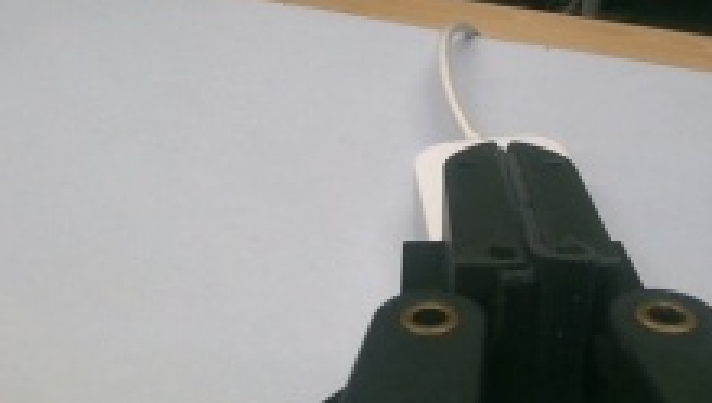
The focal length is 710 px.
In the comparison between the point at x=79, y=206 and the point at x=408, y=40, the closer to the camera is the point at x=79, y=206.
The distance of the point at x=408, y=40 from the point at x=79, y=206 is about 9.1 inches.
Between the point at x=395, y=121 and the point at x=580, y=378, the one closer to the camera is the point at x=580, y=378.
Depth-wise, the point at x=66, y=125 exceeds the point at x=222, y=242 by 3.5 inches.
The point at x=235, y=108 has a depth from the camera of 15.9 inches.
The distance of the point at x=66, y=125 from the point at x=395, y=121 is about 7.1 inches.
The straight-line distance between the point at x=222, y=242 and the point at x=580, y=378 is 9.9 inches.
